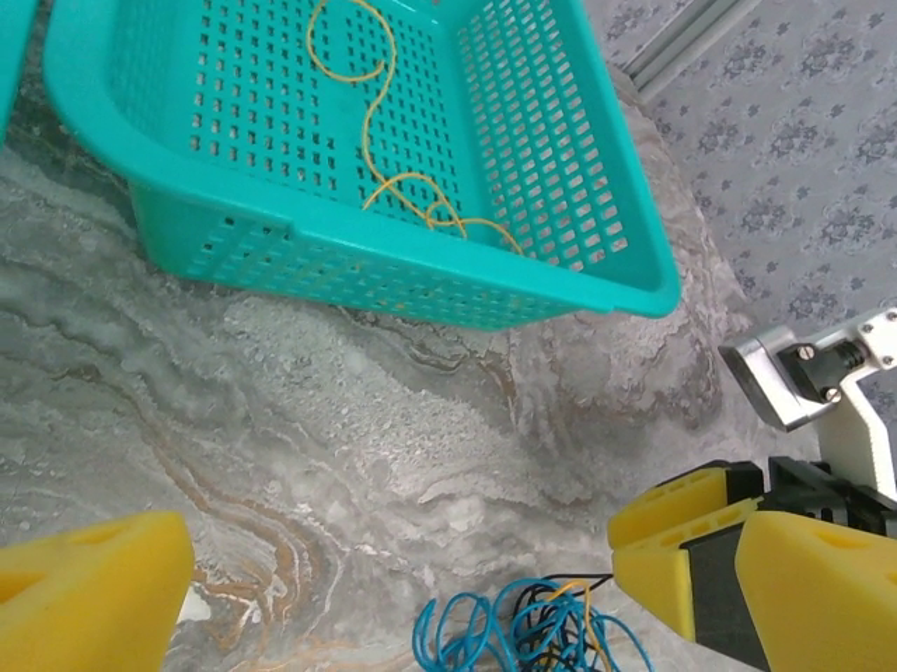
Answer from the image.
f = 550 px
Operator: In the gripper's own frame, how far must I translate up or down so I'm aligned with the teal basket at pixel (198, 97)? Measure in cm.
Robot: 6.2 up
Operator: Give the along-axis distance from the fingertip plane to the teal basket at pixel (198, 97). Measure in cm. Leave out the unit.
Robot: 23.8
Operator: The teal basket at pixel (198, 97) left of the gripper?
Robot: yes
